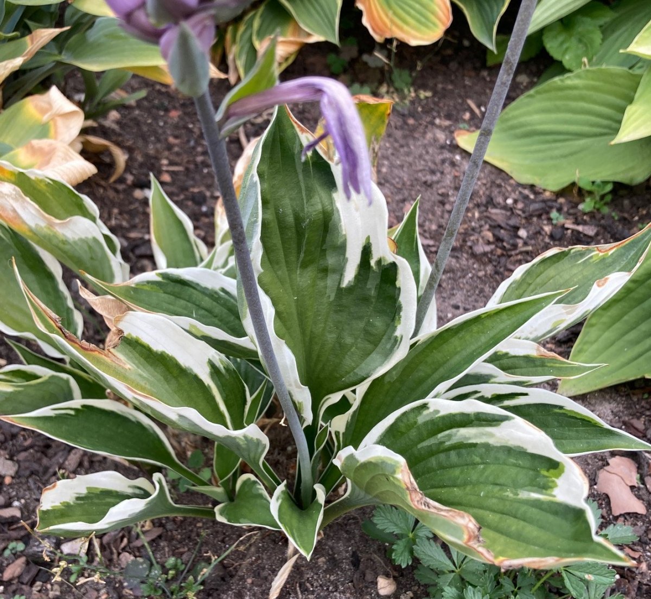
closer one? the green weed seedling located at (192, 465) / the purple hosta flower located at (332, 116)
purple hosta flower
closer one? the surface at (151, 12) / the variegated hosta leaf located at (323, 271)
surface at (151, 12)
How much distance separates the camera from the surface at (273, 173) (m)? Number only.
0.525
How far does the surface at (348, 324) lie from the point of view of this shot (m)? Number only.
0.561
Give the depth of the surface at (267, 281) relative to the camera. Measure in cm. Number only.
53.6
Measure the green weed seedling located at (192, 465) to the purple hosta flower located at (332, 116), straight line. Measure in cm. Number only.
41.4
